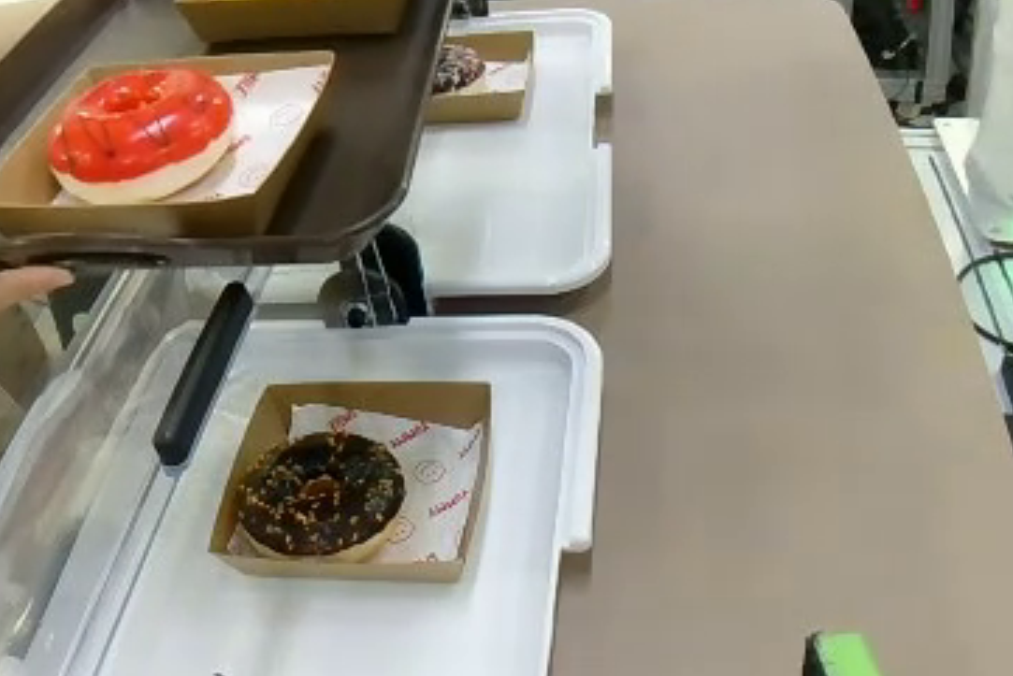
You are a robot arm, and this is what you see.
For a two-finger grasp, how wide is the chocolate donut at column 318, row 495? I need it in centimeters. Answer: 9.7 centimeters
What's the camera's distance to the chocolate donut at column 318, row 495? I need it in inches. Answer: 21.9 inches
